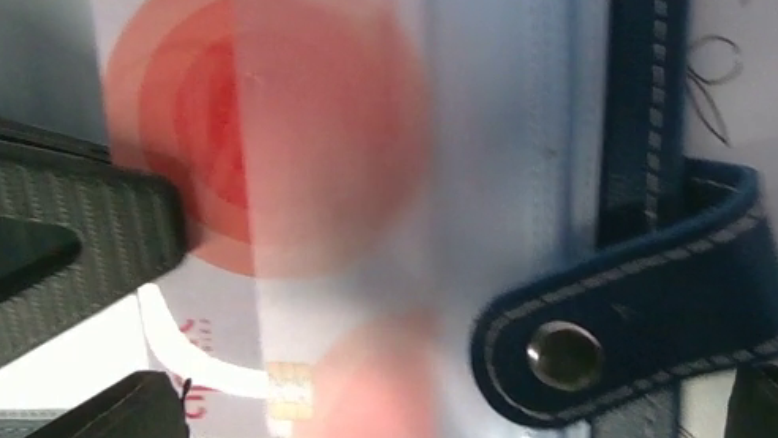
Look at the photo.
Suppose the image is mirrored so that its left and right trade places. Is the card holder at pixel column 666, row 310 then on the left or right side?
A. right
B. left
B. left

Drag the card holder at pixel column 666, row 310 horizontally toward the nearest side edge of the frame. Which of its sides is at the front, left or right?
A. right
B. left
A. right

